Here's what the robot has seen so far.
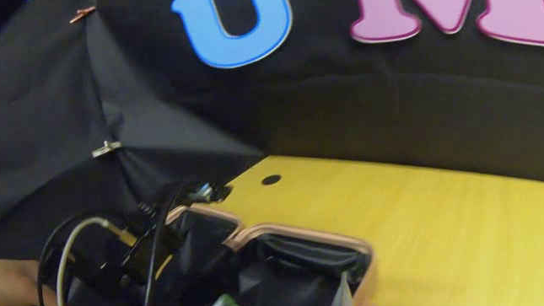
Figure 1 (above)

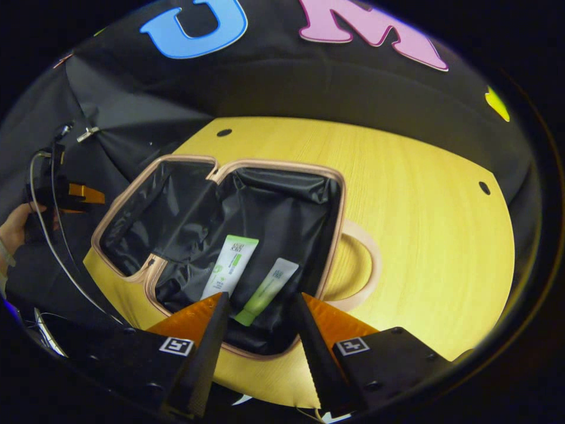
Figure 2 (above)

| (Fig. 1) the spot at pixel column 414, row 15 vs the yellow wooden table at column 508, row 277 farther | The spot at pixel column 414, row 15 |
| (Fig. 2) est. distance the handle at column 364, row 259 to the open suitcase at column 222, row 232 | 24.1 cm |
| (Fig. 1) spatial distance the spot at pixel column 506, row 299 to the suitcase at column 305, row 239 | 29.0 cm |
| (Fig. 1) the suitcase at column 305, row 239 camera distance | 34.1 cm |
